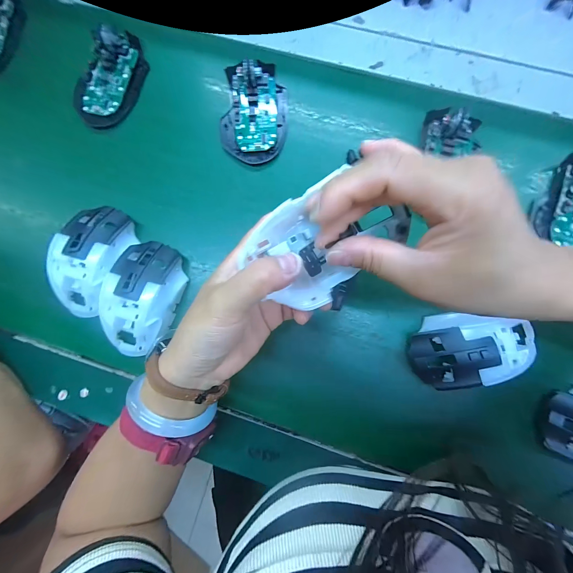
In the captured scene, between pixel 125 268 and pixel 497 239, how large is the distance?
11.23 inches

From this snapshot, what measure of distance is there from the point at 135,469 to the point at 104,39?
432 millimetres

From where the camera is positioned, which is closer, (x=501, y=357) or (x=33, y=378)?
(x=501, y=357)

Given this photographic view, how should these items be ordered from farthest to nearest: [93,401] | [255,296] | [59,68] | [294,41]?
[59,68]
[294,41]
[93,401]
[255,296]

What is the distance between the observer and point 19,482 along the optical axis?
0.236 m

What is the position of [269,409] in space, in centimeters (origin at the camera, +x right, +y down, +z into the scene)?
(-1.8, 12.8, 26.5)

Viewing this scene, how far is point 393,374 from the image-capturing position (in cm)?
26.0

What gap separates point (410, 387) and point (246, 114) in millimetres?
340

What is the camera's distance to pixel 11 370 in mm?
268

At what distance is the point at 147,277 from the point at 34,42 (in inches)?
15.27

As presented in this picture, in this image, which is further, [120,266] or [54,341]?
[54,341]

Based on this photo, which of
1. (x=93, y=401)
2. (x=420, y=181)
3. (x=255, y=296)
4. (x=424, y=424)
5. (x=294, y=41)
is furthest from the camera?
(x=294, y=41)

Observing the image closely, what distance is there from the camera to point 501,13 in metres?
0.297

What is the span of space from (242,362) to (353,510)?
127 millimetres

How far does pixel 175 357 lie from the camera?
0.162 m

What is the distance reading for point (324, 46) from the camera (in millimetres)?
301

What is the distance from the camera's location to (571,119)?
0.907 ft

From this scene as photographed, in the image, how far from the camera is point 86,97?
0.295 meters

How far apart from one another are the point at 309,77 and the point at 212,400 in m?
0.356

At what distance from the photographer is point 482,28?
0.971ft

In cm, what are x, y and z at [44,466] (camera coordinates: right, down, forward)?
(-23.9, 17.8, 25.1)

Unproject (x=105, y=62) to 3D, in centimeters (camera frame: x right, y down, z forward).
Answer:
(-21.3, -26.3, 29.9)

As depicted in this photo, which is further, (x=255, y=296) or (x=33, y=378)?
(x=33, y=378)
